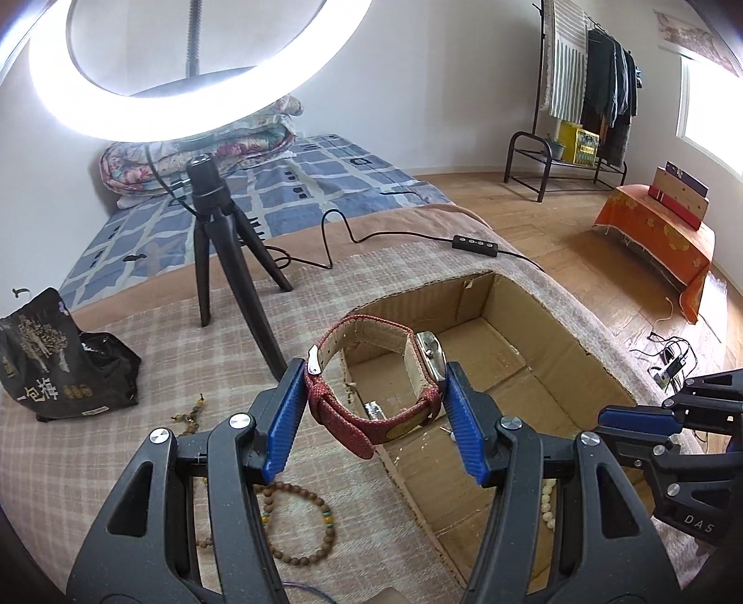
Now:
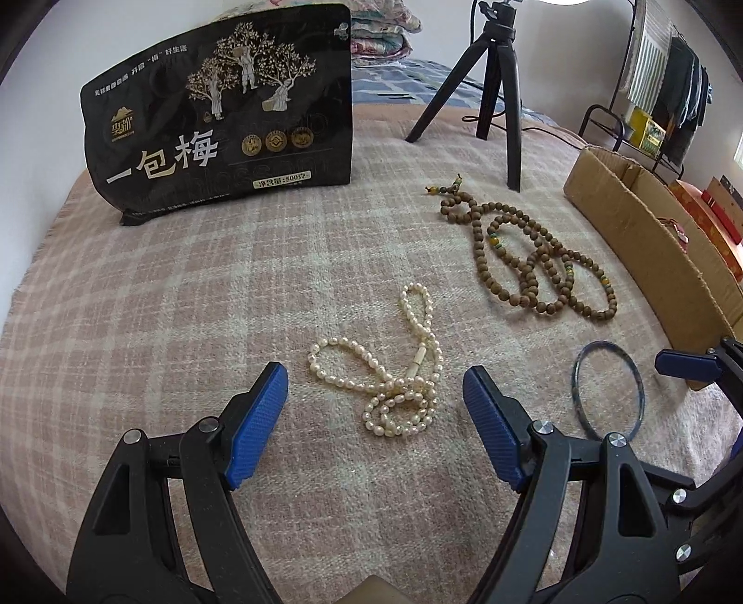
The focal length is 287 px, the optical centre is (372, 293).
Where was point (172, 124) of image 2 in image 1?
[29, 371]
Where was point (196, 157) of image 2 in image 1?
[50, 393]
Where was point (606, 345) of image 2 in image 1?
[299, 585]
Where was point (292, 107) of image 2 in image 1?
[71, 370]
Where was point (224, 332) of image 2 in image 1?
[82, 520]
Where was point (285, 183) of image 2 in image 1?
[98, 413]
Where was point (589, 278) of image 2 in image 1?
[309, 513]
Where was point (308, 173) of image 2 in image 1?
[105, 407]
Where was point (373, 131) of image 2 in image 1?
[174, 319]
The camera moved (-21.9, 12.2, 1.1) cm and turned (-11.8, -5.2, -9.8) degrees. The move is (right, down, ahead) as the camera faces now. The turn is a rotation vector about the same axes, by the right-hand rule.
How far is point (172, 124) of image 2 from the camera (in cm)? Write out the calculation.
Same point in image 1: (29, 371)
Lens distortion: too large to triangulate
Estimated depth ≈ 14.9 cm
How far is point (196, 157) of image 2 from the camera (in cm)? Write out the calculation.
Same point in image 1: (50, 393)
Lens distortion: too large to triangulate
Estimated depth ≈ 17.4 cm
